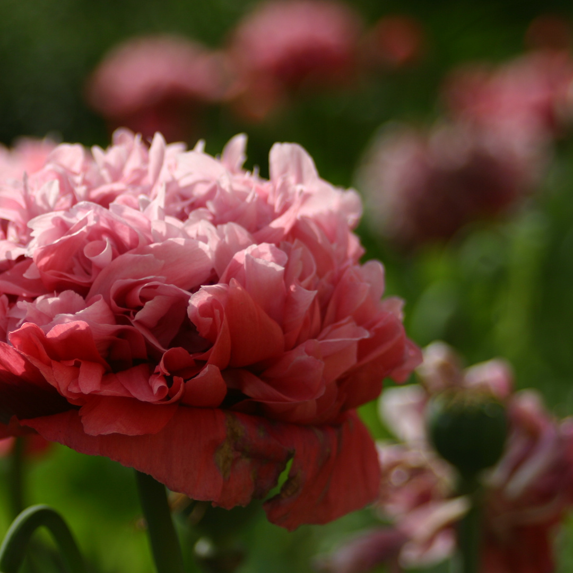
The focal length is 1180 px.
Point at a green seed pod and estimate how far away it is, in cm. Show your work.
Pixel: (467, 428)
Edges: (448, 390), (486, 467)
Size in the image = √((486 − 448)² + (467 − 390)²) = 86 px
True size ≈ 1.9 cm
Depth = focal length × true size / size in the image = 1180 × 1.9 / 86 = 26.1 cm
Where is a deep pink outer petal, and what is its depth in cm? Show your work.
Pixel: (243, 460)
Edges: (21, 421), (376, 480)
Size in the image = √((376 − 21)² + (480 − 421)²) = 360 px
True size ≈ 6.2 cm
Depth = focal length × true size / size in the image = 1180 × 6.2 / 360 = 20.3 cm
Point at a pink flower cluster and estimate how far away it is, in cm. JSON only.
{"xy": [153, 319], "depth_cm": 20.7}
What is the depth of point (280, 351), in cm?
21.0
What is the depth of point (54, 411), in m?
0.211
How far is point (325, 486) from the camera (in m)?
0.213
